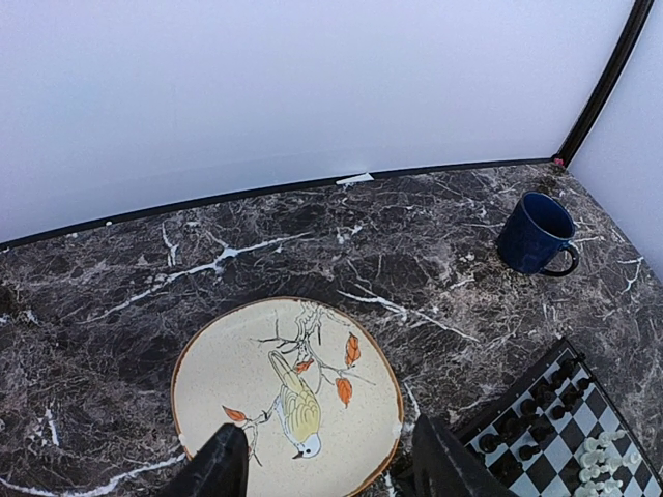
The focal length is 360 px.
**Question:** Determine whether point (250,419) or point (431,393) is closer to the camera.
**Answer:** point (250,419)

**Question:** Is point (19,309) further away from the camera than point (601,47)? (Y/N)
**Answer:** N

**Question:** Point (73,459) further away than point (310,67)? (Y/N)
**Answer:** N

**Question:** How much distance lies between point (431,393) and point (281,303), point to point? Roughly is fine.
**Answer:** 18cm

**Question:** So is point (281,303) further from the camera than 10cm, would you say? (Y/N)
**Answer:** Y

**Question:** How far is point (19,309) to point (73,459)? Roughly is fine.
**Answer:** 19cm

